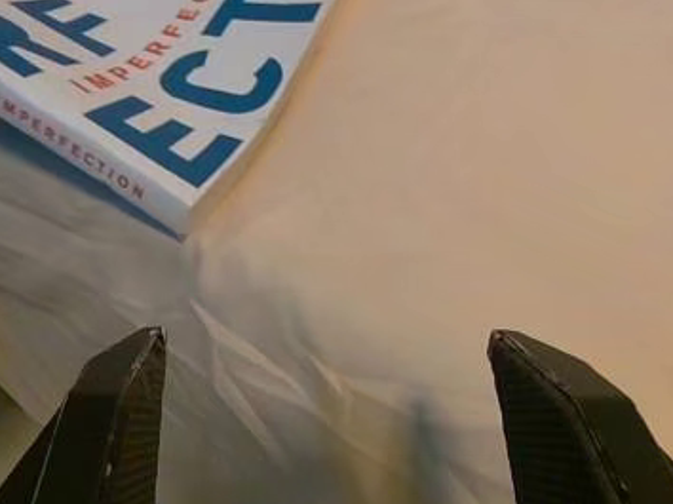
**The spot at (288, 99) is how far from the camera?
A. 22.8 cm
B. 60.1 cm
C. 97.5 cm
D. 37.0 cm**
A

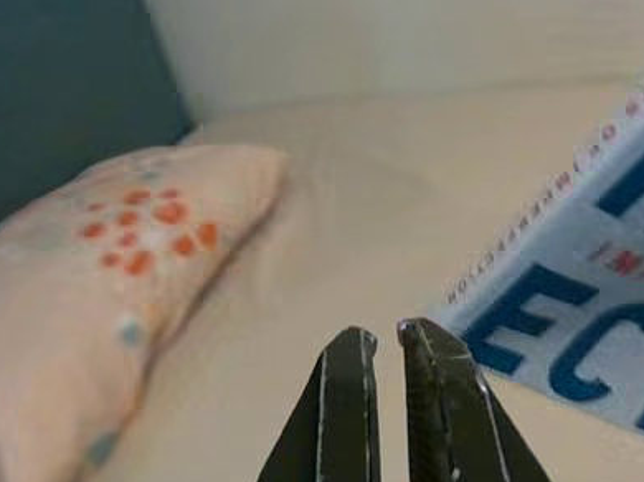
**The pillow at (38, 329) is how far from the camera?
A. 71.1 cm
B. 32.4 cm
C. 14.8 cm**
A

